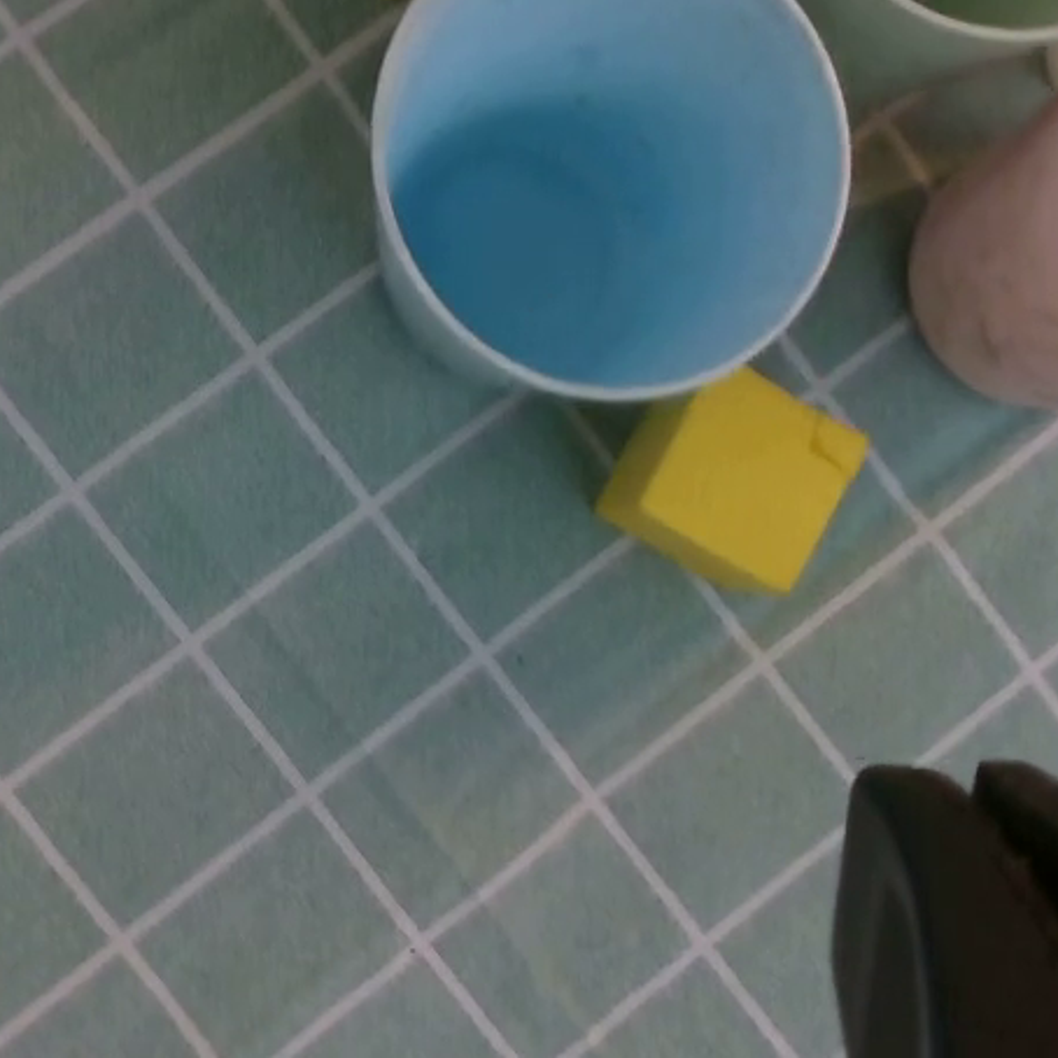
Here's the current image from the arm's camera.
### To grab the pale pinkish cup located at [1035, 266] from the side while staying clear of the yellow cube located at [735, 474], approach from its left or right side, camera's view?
right

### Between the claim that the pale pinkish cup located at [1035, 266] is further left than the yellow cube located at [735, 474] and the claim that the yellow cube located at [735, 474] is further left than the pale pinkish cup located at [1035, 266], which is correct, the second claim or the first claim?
the second claim

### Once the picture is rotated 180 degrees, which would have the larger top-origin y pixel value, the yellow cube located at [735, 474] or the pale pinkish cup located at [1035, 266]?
the pale pinkish cup

